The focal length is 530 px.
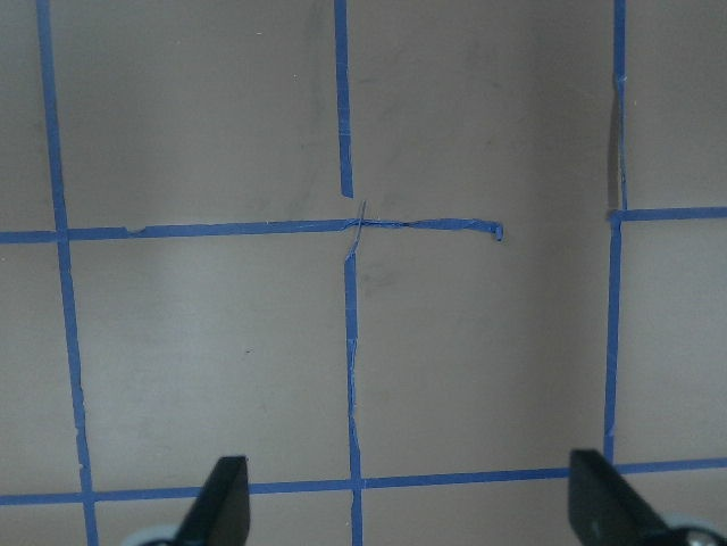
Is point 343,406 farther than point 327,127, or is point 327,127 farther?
point 343,406

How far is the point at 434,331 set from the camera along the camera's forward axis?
472mm

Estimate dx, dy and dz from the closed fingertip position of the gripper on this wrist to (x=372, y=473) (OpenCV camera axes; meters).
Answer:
(-0.006, 0.126, 0.327)

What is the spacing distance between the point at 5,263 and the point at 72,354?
0.312ft

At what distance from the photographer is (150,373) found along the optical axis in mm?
466

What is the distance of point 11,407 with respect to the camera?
0.464 meters

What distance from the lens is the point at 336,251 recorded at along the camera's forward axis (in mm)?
459

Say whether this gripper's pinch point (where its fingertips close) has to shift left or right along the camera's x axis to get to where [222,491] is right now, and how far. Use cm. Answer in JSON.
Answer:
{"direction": "left", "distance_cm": 4.6}

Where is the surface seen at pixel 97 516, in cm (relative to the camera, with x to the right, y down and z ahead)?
(-24.5, 22.1, 48.1)

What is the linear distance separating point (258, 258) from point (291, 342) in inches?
3.14

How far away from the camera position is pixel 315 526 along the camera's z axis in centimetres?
49.1

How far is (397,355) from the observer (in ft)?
1.554

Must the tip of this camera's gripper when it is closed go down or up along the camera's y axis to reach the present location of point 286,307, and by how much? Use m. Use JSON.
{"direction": "up", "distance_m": 0.029}

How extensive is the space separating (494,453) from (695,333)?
0.215 m

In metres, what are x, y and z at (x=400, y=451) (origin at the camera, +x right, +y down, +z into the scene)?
(0.032, 0.162, 0.485)

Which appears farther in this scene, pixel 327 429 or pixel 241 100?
pixel 327 429

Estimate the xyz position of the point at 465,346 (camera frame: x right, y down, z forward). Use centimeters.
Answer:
(9.0, 6.4, 47.5)

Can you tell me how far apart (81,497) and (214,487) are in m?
0.442

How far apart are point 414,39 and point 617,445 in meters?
0.410

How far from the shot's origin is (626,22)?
1.457ft

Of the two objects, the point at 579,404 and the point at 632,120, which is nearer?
the point at 632,120

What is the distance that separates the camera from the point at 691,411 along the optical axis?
493mm

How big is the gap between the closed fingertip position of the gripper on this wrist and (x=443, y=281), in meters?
0.316

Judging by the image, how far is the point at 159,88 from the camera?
43.5cm

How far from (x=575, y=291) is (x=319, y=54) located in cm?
30.3
